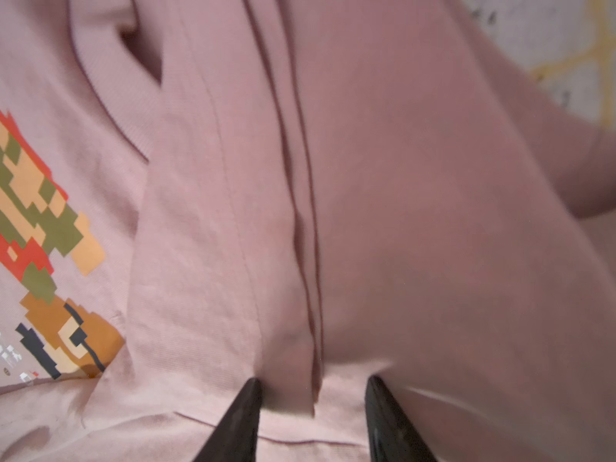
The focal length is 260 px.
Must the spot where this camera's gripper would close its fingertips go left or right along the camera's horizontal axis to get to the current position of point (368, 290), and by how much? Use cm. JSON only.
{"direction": "right", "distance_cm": 1.8}

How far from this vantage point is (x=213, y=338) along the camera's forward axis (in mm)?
100

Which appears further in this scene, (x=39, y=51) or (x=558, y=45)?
(x=39, y=51)

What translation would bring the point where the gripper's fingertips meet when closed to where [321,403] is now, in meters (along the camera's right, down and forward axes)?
(0.004, 0.008, 0.006)

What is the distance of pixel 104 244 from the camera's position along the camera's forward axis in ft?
0.395

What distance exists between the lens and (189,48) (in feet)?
0.253

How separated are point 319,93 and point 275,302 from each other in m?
0.062

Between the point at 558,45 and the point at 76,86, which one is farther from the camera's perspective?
the point at 76,86

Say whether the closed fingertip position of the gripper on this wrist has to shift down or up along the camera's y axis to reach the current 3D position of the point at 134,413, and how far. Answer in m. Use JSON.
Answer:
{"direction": "down", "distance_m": 0.033}

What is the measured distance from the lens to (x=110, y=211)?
110 millimetres

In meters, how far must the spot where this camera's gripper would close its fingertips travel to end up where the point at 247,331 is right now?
0.031

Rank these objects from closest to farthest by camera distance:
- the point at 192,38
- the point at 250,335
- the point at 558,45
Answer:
1. the point at 558,45
2. the point at 192,38
3. the point at 250,335

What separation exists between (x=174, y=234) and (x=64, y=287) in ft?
0.339

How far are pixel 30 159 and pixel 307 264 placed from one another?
13.3cm

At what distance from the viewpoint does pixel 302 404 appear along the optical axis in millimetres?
97

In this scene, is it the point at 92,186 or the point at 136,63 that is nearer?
the point at 136,63

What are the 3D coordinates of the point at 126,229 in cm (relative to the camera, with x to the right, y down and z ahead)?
(-7.6, 0.0, 11.0)

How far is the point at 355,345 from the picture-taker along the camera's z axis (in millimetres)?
86

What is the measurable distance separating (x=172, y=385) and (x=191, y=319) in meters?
0.031

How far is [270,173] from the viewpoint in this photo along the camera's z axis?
7.9cm

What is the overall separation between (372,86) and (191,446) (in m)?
0.187

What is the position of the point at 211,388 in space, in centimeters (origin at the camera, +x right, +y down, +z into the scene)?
(-3.9, 6.0, 10.3)

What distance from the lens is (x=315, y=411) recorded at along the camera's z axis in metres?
0.099

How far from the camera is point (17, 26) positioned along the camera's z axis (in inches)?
3.73

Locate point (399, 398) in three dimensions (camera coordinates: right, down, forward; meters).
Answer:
(0.031, 0.053, 0.085)

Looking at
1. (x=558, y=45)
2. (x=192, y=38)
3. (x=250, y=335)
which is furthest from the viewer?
(x=250, y=335)
